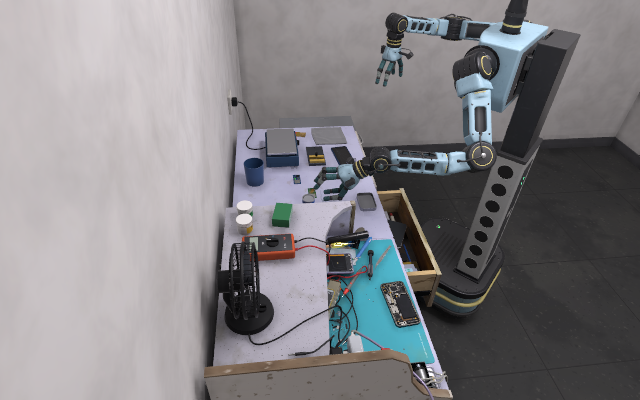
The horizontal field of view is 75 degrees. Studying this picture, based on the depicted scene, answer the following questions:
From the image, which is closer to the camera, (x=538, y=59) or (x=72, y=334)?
(x=72, y=334)

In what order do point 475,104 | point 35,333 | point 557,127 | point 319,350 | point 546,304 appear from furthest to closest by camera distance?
point 557,127
point 546,304
point 475,104
point 319,350
point 35,333

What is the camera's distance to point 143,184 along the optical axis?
537mm

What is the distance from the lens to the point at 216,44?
4.689 feet

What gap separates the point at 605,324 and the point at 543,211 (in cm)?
84.8

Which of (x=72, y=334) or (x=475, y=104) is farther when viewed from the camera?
(x=475, y=104)

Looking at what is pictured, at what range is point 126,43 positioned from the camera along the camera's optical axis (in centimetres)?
50.1

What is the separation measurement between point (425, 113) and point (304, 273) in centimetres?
220.4

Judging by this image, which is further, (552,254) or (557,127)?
(557,127)

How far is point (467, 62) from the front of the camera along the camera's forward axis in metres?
1.28

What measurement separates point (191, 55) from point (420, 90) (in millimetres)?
2192

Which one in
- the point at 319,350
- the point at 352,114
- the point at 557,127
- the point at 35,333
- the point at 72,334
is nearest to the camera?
the point at 35,333

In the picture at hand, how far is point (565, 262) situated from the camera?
2347 millimetres

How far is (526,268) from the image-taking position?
2.30 m

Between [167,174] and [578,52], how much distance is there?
10.121ft

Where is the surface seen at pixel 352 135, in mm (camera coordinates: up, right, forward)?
(292, 147, 1880)

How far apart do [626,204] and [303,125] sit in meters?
2.25

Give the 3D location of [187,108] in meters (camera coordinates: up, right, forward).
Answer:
(0.189, -0.273, 0.856)

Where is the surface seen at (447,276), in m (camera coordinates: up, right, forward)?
(-0.354, 0.591, 1.923)

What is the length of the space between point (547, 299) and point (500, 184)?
931mm

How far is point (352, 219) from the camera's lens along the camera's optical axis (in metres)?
1.34

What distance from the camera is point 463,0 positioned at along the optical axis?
2.50 m

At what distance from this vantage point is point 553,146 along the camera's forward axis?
3.29 meters
